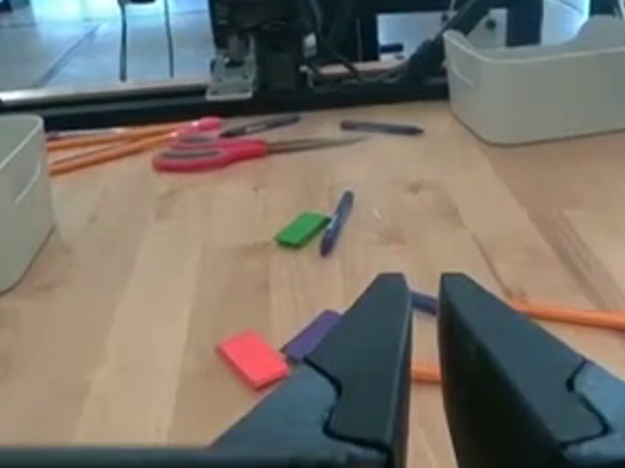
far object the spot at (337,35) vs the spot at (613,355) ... The spot at (337,35)
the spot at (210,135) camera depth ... 0.70 meters
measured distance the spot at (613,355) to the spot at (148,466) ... 0.36 meters
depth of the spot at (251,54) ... 0.82 meters
